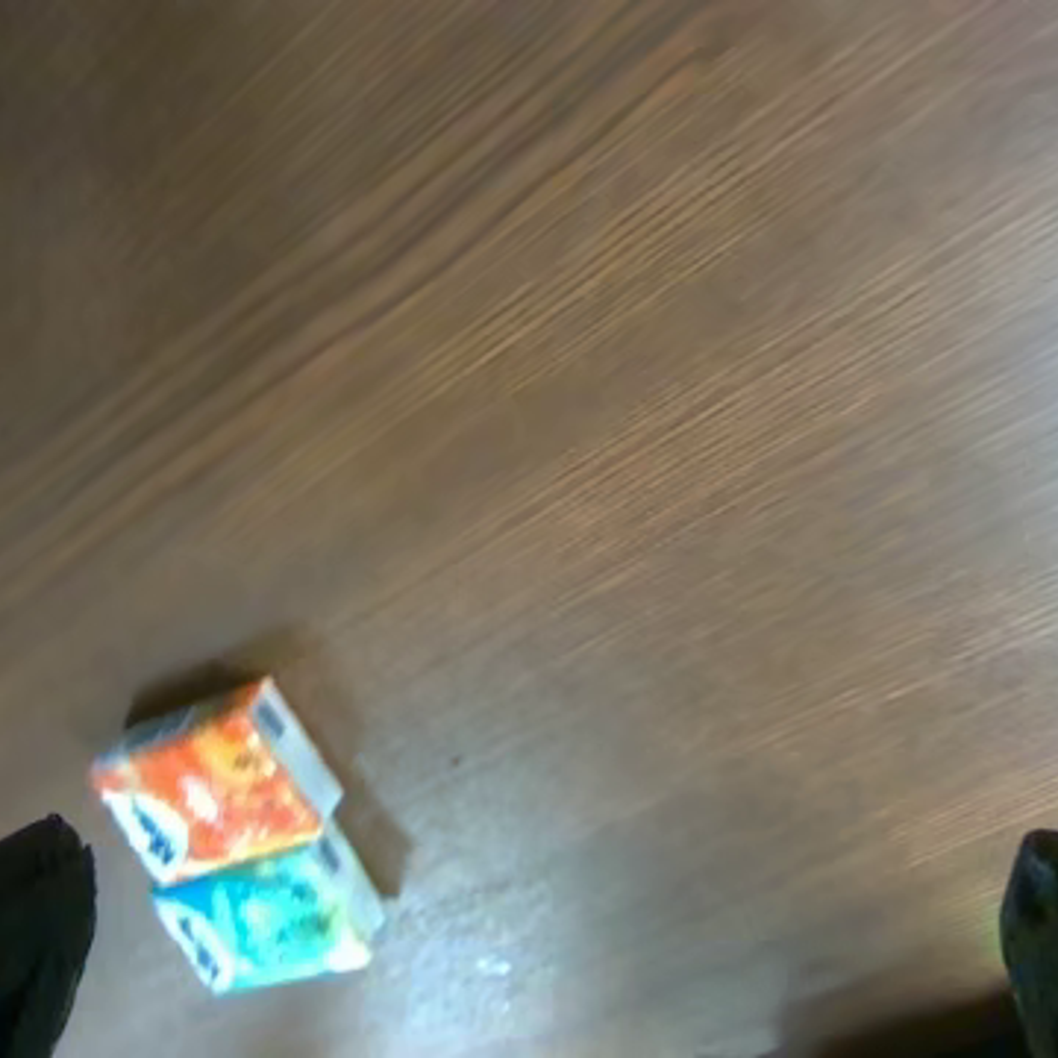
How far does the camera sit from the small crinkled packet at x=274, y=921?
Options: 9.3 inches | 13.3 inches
13.3 inches

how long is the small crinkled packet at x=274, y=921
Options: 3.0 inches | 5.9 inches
3.0 inches

